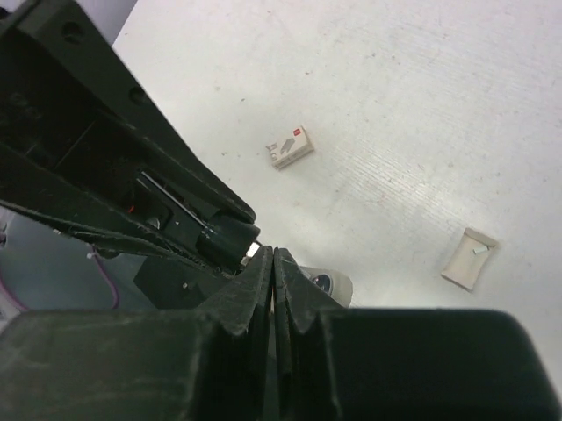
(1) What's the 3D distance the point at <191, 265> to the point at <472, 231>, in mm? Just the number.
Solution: 278
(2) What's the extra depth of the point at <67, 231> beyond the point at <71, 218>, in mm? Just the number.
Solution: 30
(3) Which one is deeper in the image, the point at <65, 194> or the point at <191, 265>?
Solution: point at <191, 265>
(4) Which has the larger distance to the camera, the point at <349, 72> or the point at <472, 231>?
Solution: point at <349, 72>
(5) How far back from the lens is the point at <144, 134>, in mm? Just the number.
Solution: 153
